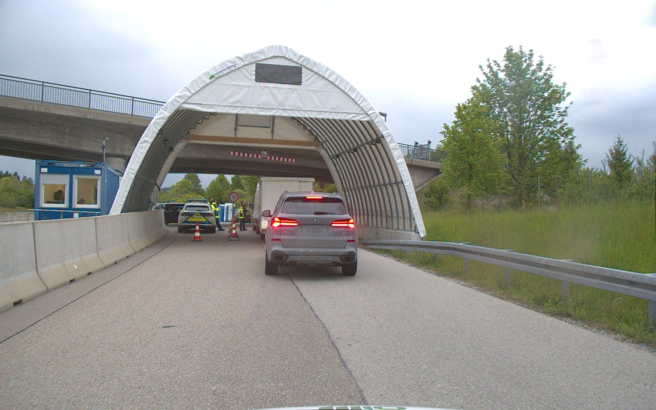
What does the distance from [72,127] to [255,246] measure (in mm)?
19854

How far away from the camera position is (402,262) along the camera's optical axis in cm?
1504

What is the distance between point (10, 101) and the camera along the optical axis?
29617mm

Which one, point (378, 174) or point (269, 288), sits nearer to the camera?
point (269, 288)

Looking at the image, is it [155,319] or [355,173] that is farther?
[355,173]

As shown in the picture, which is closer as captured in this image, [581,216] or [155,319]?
[155,319]

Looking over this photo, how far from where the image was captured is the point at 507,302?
8.92 meters

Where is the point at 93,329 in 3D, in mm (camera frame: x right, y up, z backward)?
(-2916, -1478, -6709)

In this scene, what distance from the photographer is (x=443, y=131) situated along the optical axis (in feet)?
102

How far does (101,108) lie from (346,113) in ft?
64.5

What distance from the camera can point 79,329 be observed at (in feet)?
21.7

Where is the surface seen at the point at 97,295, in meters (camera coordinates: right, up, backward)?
(-3.85, -1.46, -9.00)

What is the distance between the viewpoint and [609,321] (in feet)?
25.1

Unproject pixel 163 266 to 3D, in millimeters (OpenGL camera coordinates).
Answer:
(-4019, -1459, -13070)

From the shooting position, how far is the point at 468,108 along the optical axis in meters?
30.7

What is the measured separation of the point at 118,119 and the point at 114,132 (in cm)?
220

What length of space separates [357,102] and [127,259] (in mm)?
9332

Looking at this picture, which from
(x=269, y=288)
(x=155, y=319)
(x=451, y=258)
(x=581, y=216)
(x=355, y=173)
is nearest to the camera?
(x=155, y=319)

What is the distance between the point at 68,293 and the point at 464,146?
24.5 m

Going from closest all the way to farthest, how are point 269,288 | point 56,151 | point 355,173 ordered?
point 269,288, point 355,173, point 56,151

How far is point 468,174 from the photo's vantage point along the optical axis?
29691mm

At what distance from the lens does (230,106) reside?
18.5 m

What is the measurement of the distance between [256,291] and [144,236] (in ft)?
35.4
